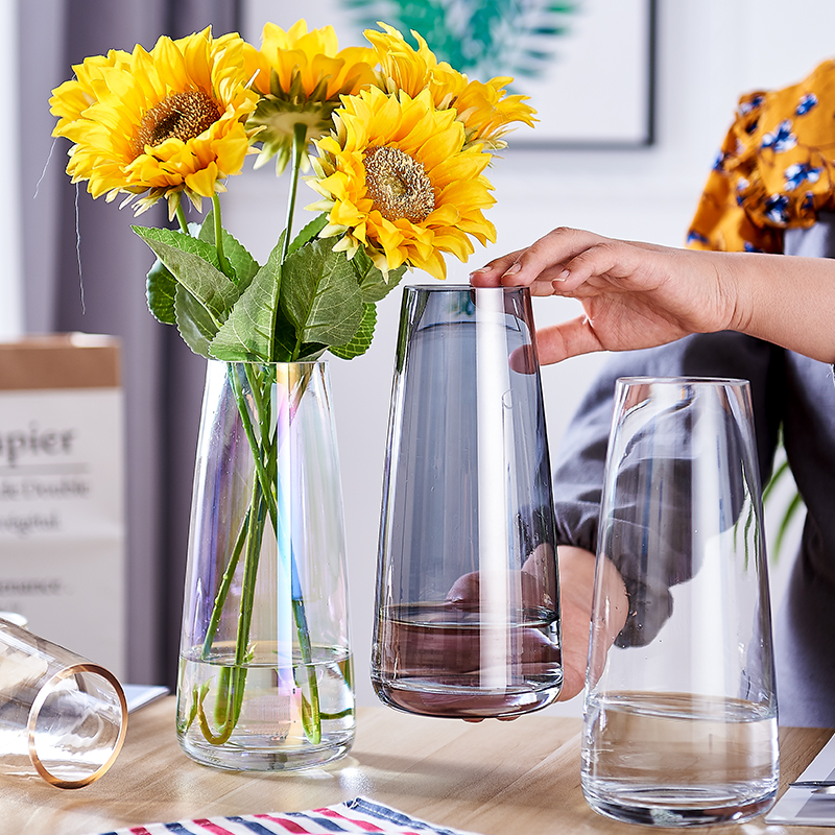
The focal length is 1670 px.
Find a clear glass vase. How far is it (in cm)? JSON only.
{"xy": [466, 514], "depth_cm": 89.1}
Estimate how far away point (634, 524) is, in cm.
84.8
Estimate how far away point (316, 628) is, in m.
0.947
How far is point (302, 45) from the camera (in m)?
0.907
